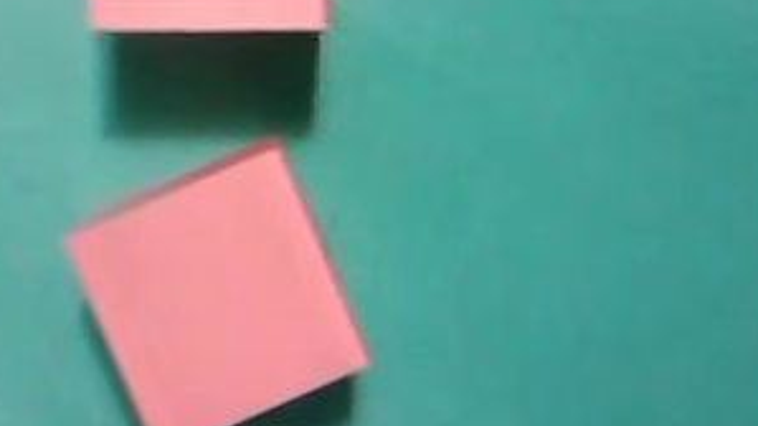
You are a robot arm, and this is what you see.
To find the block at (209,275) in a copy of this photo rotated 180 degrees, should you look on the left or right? right
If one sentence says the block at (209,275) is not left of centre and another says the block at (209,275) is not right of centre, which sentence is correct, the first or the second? the second
